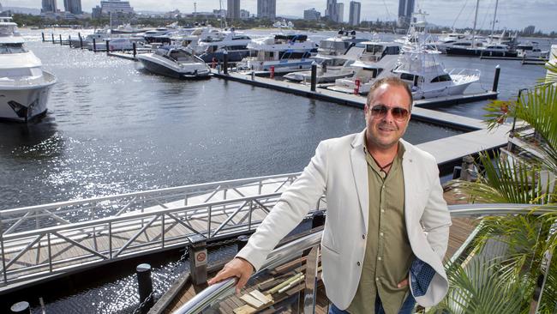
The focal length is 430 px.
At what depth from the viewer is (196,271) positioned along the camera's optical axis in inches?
271

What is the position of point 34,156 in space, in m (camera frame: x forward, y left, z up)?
(18.61, 10.52, 0.02)

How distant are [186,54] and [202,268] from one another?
41145 millimetres

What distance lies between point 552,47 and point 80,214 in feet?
42.3

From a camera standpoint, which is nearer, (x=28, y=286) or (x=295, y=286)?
(x=295, y=286)

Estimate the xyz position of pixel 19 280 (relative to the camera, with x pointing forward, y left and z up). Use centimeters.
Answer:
(809, 487, -232)

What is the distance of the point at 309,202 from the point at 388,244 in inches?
17.2

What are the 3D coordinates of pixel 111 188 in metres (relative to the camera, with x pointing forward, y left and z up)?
(15.20, 5.87, -1.10)

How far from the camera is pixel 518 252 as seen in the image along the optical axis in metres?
3.15

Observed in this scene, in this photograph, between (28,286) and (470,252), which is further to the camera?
(28,286)

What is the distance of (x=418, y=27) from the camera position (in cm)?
3234

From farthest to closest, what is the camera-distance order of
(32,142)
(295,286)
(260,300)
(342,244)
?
(32,142) > (260,300) > (295,286) > (342,244)

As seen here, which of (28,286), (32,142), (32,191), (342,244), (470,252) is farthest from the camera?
(32,142)

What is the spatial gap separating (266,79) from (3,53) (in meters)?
20.5

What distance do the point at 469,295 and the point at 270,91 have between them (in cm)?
3340

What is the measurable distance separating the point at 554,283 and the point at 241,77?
3812cm

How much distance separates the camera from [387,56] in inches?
1410

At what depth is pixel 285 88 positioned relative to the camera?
34781 millimetres

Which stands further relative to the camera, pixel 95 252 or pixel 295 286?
pixel 95 252

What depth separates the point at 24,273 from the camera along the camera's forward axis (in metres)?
8.23

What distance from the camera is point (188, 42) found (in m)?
58.4

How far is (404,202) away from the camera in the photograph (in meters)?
1.96

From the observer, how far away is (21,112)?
23.8 metres
